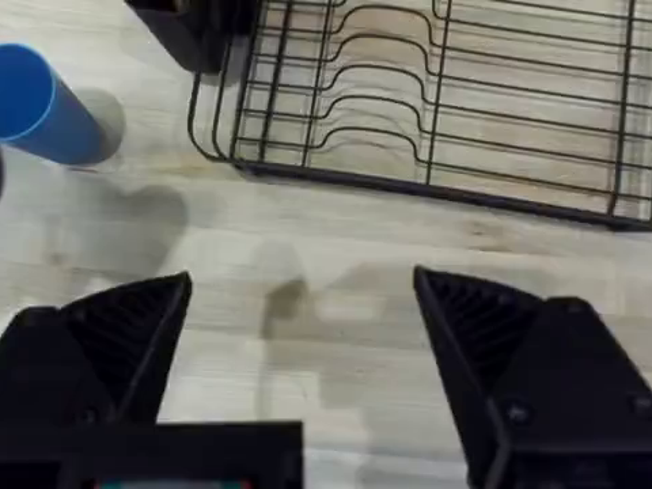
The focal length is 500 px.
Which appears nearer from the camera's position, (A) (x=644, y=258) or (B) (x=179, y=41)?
(B) (x=179, y=41)

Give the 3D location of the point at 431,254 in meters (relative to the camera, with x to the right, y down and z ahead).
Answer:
(0.092, 0.009, 0.444)

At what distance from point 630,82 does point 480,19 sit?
14.7 centimetres

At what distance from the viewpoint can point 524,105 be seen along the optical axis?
1.519ft

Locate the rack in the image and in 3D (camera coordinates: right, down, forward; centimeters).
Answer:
[439, 110], at (10.3, -12.3, 46.1)

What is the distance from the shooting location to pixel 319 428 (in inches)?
16.64

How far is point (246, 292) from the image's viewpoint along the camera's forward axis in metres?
0.436

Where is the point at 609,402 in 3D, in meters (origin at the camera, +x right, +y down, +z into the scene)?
(0.068, 0.038, 0.126)

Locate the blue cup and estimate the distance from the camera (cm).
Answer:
(26,94), 41.0 cm

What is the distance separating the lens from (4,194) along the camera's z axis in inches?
17.46

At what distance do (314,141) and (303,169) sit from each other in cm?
6.7

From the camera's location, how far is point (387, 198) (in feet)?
1.473

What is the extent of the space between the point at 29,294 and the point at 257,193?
0.736 feet

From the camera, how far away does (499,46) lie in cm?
47.0

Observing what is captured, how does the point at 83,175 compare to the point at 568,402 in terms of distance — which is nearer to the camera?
the point at 568,402

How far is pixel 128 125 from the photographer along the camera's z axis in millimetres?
454

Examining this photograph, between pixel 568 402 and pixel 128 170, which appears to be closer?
pixel 568 402

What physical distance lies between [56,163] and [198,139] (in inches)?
5.18

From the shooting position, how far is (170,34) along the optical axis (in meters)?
0.363
